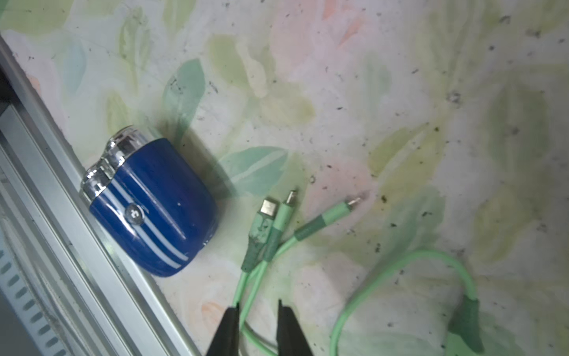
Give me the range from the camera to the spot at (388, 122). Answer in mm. 128 millimetres
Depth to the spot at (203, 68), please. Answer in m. 0.134 metres
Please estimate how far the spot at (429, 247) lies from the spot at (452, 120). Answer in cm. 5.6 centimetres
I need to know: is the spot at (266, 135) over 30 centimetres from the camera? No
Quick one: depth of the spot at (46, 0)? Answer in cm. 13.9 centimetres
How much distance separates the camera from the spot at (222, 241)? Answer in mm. 153 millimetres
